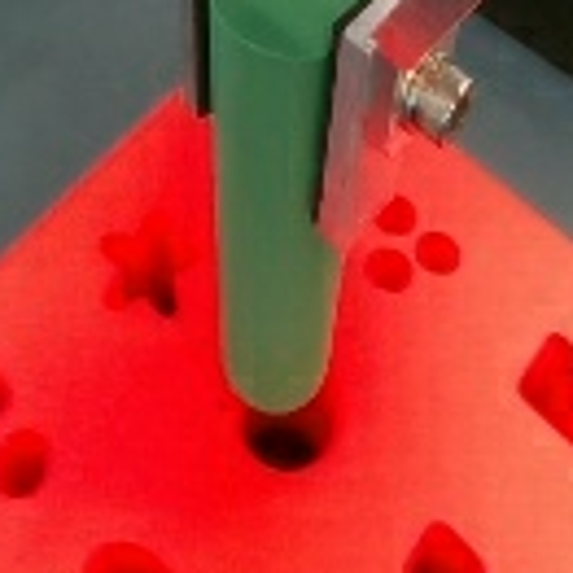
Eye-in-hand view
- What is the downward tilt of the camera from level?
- About 56°.
